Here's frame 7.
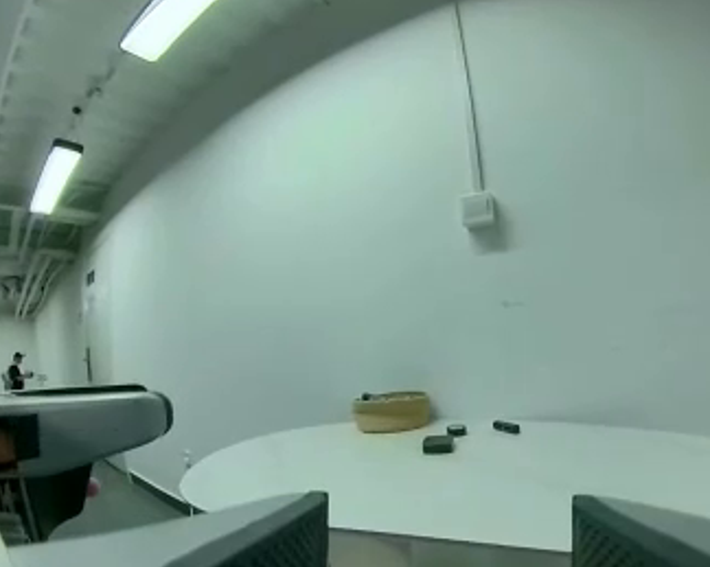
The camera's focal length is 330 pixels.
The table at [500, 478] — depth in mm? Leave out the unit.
458
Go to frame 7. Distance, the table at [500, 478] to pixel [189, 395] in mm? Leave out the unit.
1692
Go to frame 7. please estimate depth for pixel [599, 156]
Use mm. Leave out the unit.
709
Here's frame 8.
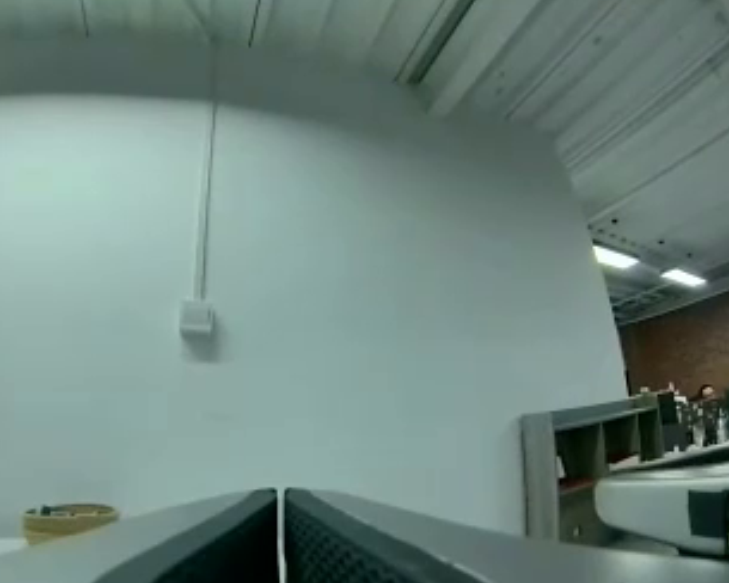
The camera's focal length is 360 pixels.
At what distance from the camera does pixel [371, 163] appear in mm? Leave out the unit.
1423
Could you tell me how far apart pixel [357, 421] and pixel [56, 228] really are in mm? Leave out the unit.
1080
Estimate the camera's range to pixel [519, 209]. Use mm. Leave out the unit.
1771
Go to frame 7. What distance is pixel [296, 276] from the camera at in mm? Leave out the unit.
1273
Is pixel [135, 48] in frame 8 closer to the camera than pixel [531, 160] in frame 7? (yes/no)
no
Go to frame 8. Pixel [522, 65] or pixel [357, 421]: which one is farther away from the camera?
pixel [522, 65]
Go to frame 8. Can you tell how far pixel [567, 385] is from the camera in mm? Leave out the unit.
1516
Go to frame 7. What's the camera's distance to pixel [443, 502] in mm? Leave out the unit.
417
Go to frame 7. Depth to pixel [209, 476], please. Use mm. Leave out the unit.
638
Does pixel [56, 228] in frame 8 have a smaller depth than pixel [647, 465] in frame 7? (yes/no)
no
